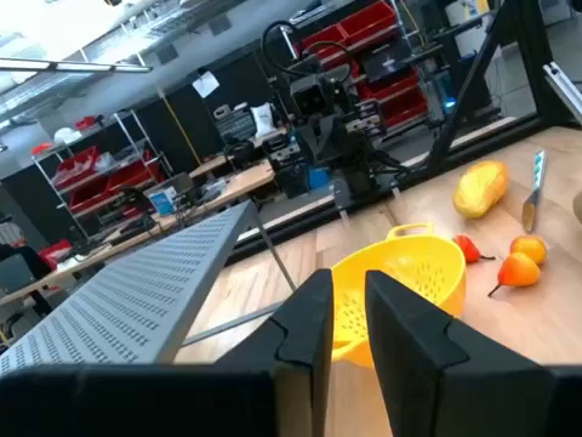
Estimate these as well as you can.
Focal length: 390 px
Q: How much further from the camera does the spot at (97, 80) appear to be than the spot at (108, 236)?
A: 1.96 m
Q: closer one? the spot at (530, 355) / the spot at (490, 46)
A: the spot at (530, 355)
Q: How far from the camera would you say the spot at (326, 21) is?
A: 4.38 m
